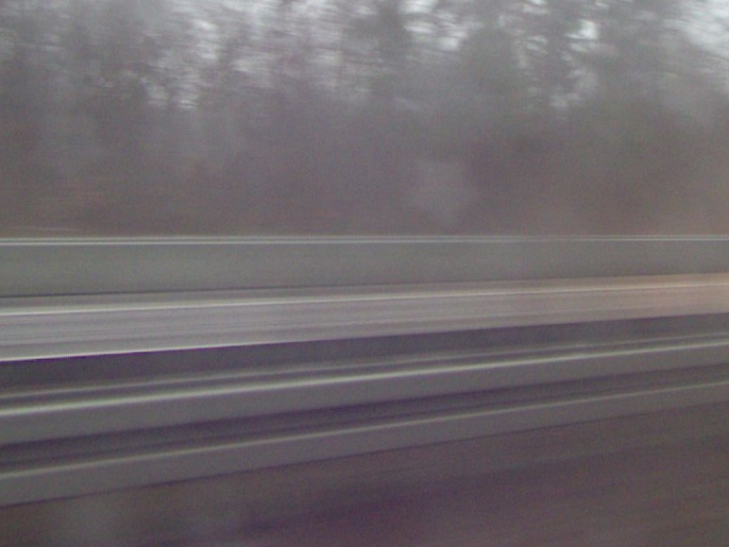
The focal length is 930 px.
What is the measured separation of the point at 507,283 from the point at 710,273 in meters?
1.44

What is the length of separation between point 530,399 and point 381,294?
0.81 m

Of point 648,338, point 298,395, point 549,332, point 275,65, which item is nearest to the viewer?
point 298,395

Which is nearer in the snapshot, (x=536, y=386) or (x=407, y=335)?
(x=536, y=386)

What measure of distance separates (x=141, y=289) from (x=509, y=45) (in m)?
31.3

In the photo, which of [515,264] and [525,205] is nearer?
[515,264]

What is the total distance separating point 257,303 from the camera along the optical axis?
147 inches

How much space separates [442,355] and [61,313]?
5.38ft

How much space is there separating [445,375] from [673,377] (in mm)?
1427

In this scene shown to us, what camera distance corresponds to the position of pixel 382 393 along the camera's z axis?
3784mm

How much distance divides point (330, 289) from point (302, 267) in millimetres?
149

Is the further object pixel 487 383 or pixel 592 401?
pixel 592 401

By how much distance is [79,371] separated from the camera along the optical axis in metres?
3.87

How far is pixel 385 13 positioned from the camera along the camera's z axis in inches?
1248

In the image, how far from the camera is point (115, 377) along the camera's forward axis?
3647 millimetres

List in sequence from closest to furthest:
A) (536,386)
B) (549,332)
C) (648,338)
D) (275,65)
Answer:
(536,386) → (648,338) → (549,332) → (275,65)

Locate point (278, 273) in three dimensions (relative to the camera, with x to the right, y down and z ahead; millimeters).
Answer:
(-342, -2, 3662)

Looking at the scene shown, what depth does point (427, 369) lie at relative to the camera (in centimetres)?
391

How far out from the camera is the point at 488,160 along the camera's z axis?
116 feet

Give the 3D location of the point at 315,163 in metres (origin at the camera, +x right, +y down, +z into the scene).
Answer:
(-1.66, -3.64, 31.78)

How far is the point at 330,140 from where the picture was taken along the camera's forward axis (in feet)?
110

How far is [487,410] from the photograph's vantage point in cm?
409

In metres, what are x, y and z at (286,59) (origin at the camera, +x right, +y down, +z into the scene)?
(-2.94, -7.81, 34.86)
